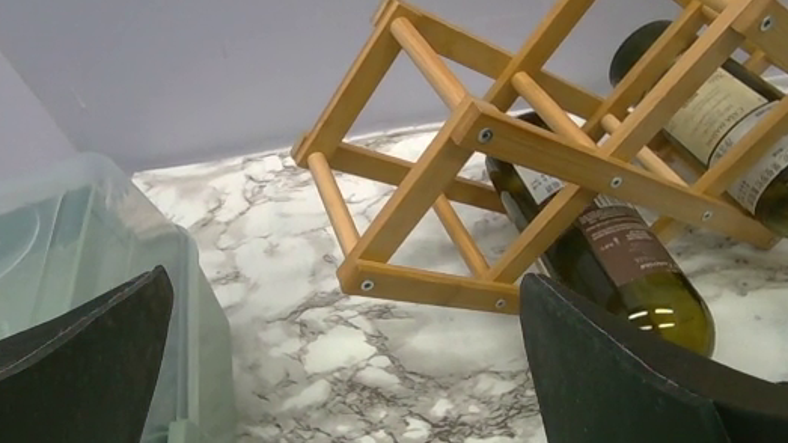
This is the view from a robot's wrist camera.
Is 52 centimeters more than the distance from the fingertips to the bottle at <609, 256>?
Yes

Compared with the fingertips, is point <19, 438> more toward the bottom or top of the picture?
Bottom

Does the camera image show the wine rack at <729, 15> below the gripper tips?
No

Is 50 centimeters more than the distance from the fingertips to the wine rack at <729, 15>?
Yes

